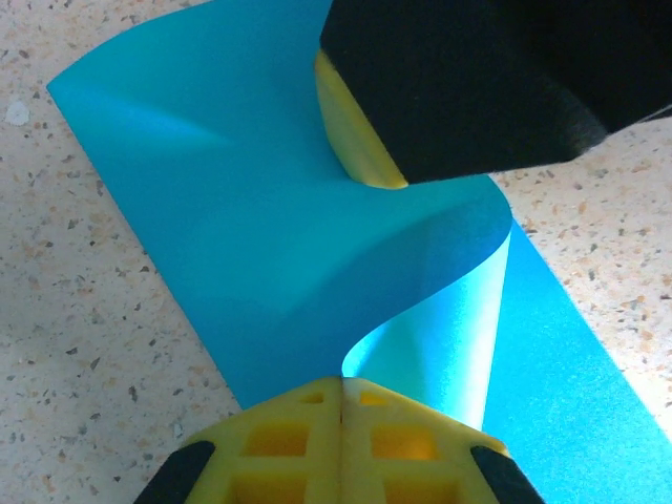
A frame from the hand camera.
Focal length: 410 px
Input: The spot at pixel (639, 426) to the spot at pixel (602, 257), how far? [mm] A rough figure will do.
Output: 48 millimetres
Input: How far back from the lens is the spot at pixel (533, 329)? [mm] A rough figure will do.
Output: 117 millimetres
Input: How far from the camera would you say the spot at pixel (62, 423) is? [mm] A rough figure will do.
Output: 115 millimetres
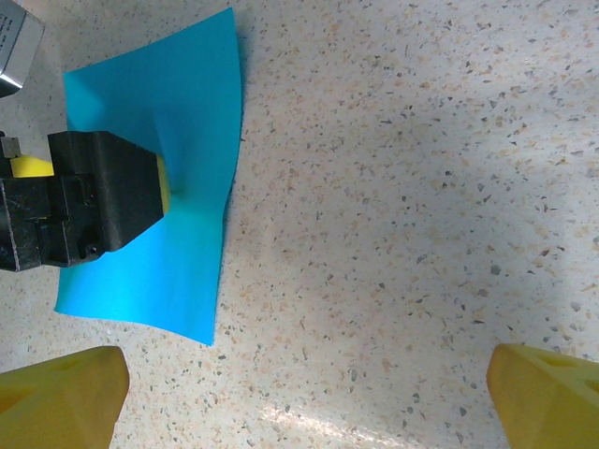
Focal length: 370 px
Input: The spot at pixel (538, 207) to the spot at pixel (531, 340), how far? [mm] A rough figure will do.
Output: 50 millimetres
Input: How far back from the lens is the spot at pixel (461, 418)? [mm] A rough figure will do.
Output: 144 millimetres
Input: How far from the camera would you say the spot at pixel (247, 235) is? [mm] A rough figure will do.
Output: 207 millimetres
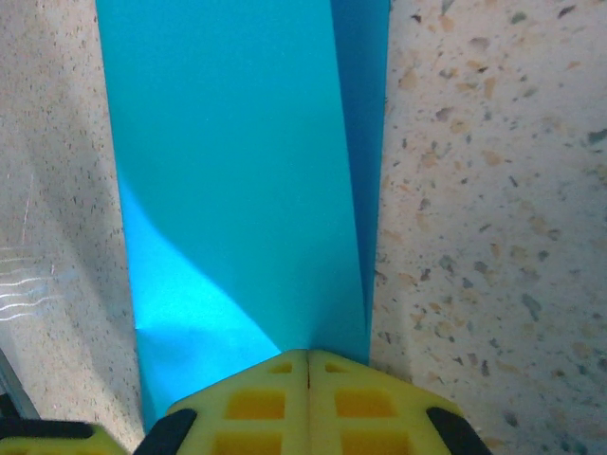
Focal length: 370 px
Input: The spot at pixel (432, 204) to the spot at pixel (156, 364), how far? [mm] A rough figure will do.
Output: 120 millimetres
Input: How far back from the lens is the spot at pixel (376, 260)? [mm] A rough figure will do.
Output: 80 millimetres
Input: How far from the camera would you say the spot at pixel (123, 291) is? [mm] A rough figure will do.
Output: 169 millimetres
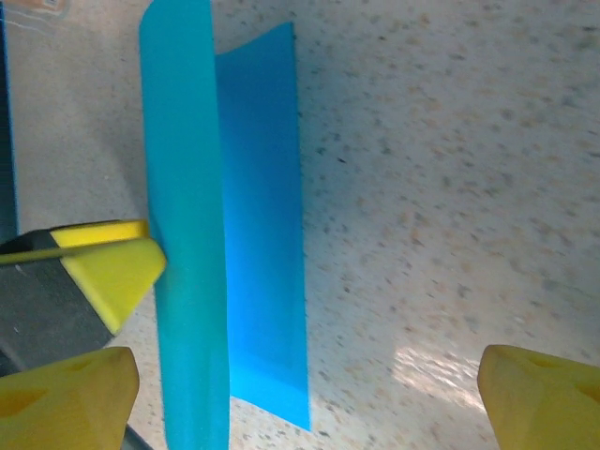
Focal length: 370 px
Input: The spot at pixel (426, 30) to the spot at pixel (275, 275), how far? [mm] A rough figure will do.
Output: 124 millimetres
Input: How far back from the lens is the spot at pixel (531, 292)? [mm] A rough figure will do.
Output: 111 millimetres
Input: How far from the camera would you say the spot at pixel (268, 234) is? [mm] A rough figure will do.
Output: 188 millimetres
